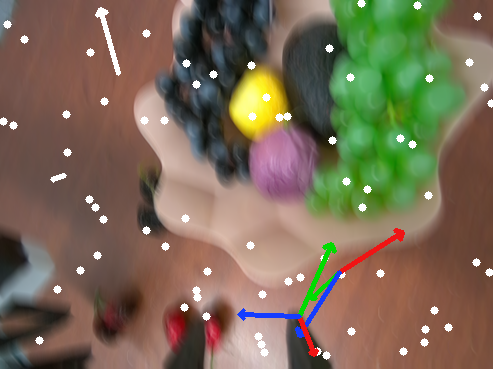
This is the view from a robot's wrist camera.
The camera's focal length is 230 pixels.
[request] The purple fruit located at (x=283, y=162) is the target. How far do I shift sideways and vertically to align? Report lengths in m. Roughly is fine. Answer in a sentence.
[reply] The gripper is lined up with the purple fruit located at (x=283, y=162) once it moves 0.03 metres right and 0.03 metres up.
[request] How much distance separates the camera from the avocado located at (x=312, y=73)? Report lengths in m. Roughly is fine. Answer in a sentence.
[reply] The distance between the lens and the avocado located at (x=312, y=73) is 0.17 metres.
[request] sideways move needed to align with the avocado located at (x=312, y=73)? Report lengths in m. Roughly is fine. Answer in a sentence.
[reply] In the left-right direction, the avocado located at (x=312, y=73) is displaced from the claw by 0.05 metres right.
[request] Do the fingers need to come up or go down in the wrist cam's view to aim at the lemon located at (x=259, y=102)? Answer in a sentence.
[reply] Per the wrist feed, pointing the jaws at the lemon located at (x=259, y=102) needs a move up.
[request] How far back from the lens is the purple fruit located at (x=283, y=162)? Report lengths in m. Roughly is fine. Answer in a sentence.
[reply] From the lens, the purple fruit located at (x=283, y=162) is about 0.17 metres away.
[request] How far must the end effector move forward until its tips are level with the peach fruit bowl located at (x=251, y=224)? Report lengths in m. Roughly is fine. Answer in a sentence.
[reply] The fingertips would come level with the peach fruit bowl located at (x=251, y=224) after a forward move of 0.10 metres.
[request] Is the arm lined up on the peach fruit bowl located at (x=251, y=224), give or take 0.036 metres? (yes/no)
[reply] yes
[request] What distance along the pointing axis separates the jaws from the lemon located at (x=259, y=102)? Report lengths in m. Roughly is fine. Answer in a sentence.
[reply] For the fingertips to be even with the lemon located at (x=259, y=102), the arm must advance 0.14 metres.
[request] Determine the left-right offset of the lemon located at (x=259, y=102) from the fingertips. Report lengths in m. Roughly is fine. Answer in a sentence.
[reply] To line the gripper up with the lemon located at (x=259, y=102), it needs to move 0.01 metres right.
